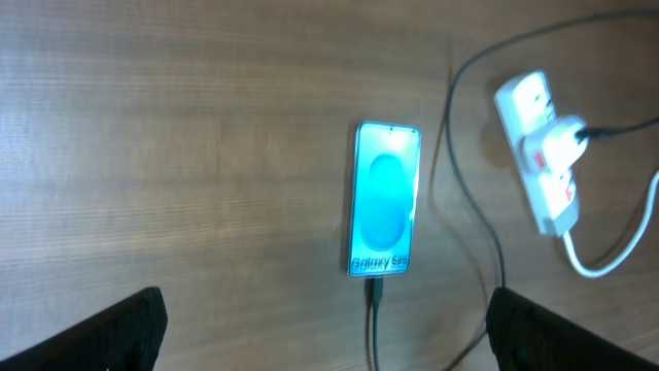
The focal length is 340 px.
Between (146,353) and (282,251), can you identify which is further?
(282,251)

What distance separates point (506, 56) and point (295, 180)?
294mm

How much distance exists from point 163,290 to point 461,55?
36.7 cm

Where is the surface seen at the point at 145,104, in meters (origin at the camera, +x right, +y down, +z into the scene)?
(-0.135, -0.060, 0.244)

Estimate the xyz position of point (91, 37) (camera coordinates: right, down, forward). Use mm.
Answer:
(-164, -102, 227)

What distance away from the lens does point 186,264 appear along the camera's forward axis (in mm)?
264

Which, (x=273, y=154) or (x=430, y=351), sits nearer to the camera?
(x=273, y=154)

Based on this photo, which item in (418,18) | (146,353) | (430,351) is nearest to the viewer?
(146,353)

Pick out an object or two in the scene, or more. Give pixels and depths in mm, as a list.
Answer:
- port (383, 275): 337 mm

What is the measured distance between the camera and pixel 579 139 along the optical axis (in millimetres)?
356

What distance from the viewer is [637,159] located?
0.523 metres

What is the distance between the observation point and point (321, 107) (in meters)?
0.300

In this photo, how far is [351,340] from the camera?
1.090 ft

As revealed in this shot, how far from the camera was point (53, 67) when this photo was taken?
220mm

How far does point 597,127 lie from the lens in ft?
1.551

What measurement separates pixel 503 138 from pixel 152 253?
1.263 ft

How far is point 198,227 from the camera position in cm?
26.5

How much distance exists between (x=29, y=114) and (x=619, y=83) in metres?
0.686
